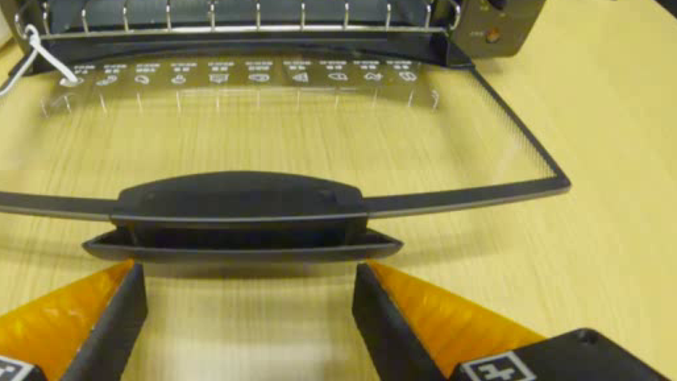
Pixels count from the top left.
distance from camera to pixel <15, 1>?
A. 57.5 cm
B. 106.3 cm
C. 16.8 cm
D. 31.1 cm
C. 16.8 cm
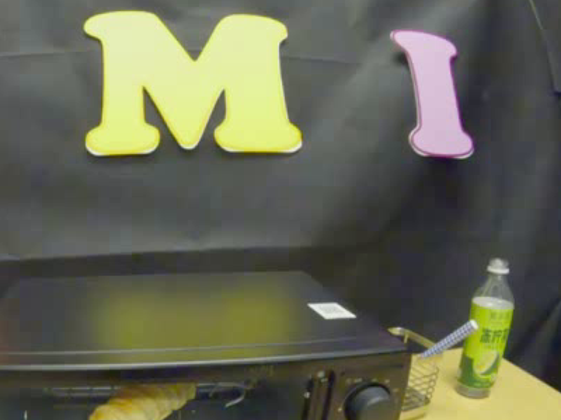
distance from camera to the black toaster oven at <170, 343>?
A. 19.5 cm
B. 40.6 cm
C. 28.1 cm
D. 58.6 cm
C. 28.1 cm
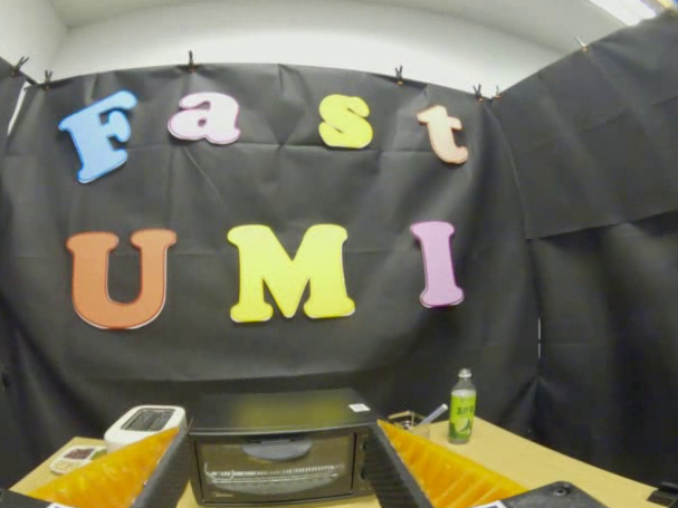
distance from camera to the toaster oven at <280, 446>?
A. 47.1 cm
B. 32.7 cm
A. 47.1 cm
